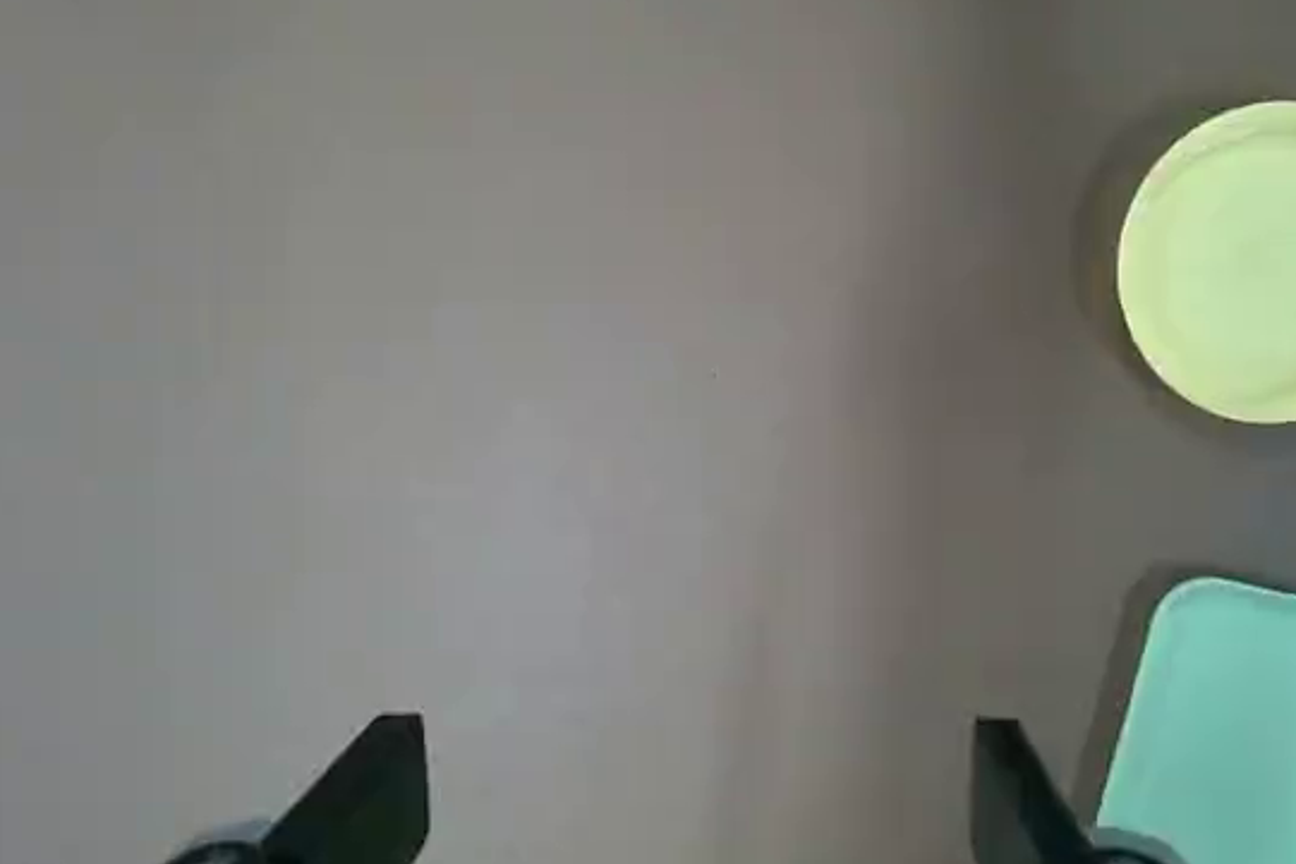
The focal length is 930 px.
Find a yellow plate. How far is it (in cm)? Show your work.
Pixel: (1280, 238)
Edges: (1276, 104), (1276, 422)
Size in the image = 422 - 104 = 318 px
Real size ≈ 18.5 cm
Depth = focal length · real size / size in the image = 930 · 18.5 / 318 = 54.1 cm
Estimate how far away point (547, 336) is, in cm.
56.2
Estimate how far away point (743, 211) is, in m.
0.555
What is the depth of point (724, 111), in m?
0.550
